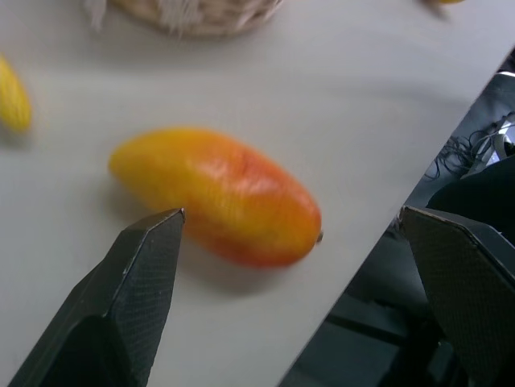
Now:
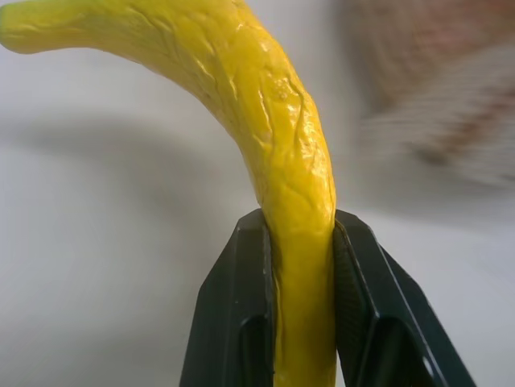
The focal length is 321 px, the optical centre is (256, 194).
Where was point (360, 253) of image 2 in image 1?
on the gripper
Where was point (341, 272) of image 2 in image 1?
on the gripper
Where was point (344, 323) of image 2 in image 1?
on the gripper
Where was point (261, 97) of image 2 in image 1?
out of view
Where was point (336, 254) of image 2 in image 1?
on the gripper
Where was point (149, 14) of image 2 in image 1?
out of view
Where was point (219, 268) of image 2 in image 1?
on the gripper
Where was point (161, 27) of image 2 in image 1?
out of view
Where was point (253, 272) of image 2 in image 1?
on the gripper
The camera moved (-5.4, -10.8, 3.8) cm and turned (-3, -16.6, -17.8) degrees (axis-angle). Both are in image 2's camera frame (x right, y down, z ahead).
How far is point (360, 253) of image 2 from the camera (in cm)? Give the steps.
Match in image 1: it moves with the camera, so can't triangulate
Depth by eye ≈ 6.7 cm
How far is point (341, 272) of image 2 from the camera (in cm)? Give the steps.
Match in image 1: it moves with the camera, so can't triangulate
Depth by eye ≈ 7.0 cm
